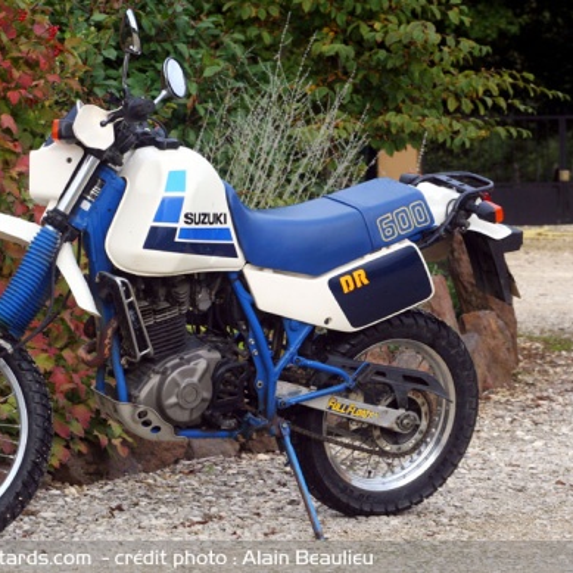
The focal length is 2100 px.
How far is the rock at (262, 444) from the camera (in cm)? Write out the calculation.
Endpoints: (240, 446), (278, 444)
Actual size ≈ 15.4 cm
Apparent size = sqrt((278 - 240)^2 + (446 - 444)^2) = 38 px
Distance from the camera = focal length * actual size / apparent size = 2100 * 15.4 / 38 = 851.1 cm
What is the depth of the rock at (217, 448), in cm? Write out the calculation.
Endpoints: (189, 449), (239, 447)
Actual size ≈ 19.9 cm
Apparent size = sqrt((239 - 189)^2 + (449 - 447)^2) = 50 px
Distance from the camera = focal length * actual size / apparent size = 2100 * 19.9 / 50 = 835.8 cm
